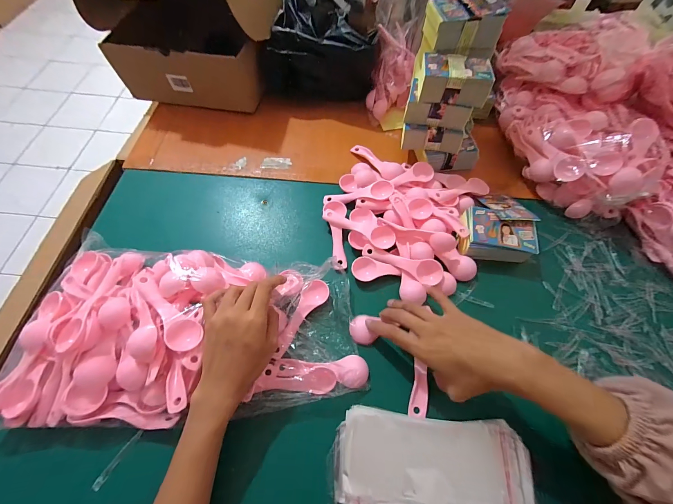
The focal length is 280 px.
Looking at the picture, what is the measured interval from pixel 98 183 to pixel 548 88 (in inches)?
36.33

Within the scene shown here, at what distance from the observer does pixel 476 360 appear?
27.0 cm

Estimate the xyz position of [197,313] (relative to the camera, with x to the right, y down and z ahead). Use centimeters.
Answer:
(-16.2, 7.2, 33.1)

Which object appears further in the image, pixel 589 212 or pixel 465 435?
pixel 589 212

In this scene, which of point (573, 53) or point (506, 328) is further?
point (573, 53)

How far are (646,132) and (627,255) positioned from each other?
181 mm

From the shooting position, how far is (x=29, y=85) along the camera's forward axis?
6.163 ft

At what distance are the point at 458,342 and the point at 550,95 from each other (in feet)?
1.569

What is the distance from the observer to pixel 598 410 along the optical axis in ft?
0.765

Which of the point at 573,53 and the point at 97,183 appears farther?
the point at 97,183

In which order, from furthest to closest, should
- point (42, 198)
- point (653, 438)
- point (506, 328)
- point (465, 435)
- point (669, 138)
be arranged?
1. point (42, 198)
2. point (669, 138)
3. point (506, 328)
4. point (465, 435)
5. point (653, 438)

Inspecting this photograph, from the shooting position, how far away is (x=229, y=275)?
1.183 feet

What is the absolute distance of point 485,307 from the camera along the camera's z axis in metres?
0.386

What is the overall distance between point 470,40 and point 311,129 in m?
0.286

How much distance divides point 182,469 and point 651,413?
0.400 metres

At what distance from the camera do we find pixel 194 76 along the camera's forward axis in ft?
1.679

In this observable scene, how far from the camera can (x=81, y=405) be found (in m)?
0.301

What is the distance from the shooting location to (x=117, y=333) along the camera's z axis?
0.324 m

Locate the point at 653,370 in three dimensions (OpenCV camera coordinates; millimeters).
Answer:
(391, 146, 352)

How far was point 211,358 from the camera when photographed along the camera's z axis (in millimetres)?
287

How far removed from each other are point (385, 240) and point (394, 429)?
0.234 m

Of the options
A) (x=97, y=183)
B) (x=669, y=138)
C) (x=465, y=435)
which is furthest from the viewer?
(x=97, y=183)

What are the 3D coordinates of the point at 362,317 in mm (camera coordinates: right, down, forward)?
(34, 85, 368)
